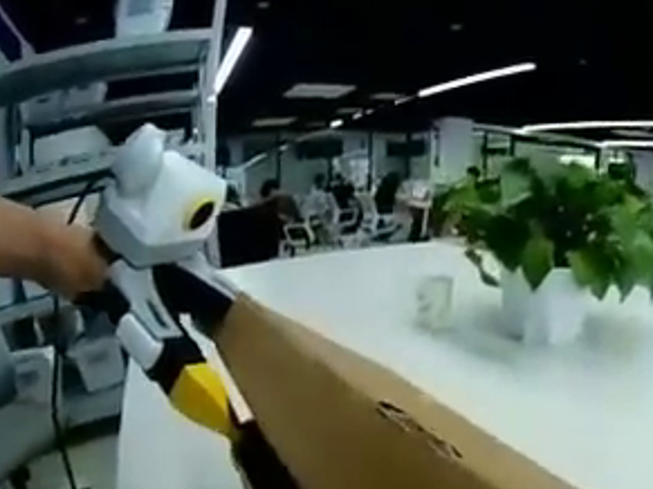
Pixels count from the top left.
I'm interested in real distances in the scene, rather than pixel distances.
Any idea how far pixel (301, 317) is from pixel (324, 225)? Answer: approx. 4.675 m
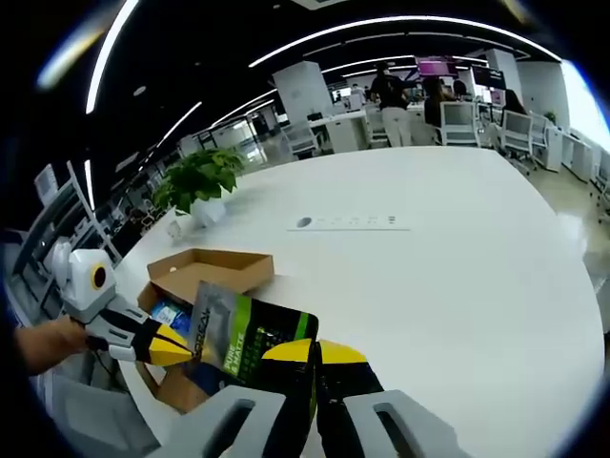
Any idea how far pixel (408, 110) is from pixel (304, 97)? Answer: approx. 3.476 m
